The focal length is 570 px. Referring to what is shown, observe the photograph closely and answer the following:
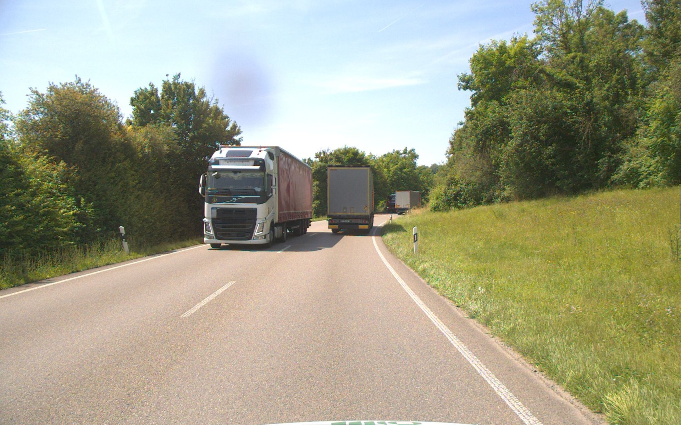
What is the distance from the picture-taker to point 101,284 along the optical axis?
11.7m

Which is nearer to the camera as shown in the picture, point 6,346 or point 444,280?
point 6,346

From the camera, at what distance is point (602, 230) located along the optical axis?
14979 mm

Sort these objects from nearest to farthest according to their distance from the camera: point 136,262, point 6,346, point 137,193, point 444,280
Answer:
point 6,346 < point 444,280 < point 136,262 < point 137,193

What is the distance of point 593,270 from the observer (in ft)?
36.4

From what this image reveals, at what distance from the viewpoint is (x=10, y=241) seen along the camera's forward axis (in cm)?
1373

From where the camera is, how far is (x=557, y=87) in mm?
36485

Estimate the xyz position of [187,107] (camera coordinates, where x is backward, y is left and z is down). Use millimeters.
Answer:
(-32217, 8923, -5482)

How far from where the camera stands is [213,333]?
7.13 meters

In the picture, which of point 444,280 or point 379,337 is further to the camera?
point 444,280

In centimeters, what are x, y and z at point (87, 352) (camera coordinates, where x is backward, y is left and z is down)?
(-612, 276, 146)

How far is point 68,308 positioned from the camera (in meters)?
8.92

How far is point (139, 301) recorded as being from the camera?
9600 millimetres

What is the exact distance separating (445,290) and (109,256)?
10401 mm

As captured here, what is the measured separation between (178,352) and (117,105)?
2222 cm

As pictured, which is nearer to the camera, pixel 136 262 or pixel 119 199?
pixel 136 262

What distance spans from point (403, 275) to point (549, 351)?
7933 mm

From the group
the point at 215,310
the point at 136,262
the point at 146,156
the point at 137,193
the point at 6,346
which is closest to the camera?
the point at 6,346

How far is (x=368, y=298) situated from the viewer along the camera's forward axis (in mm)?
10183

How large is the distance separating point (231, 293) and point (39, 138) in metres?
14.6

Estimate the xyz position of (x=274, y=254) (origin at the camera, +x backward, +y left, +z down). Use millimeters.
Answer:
(-19528, 2448, 1476)

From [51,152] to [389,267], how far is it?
42.5ft

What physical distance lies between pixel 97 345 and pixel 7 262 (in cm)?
655
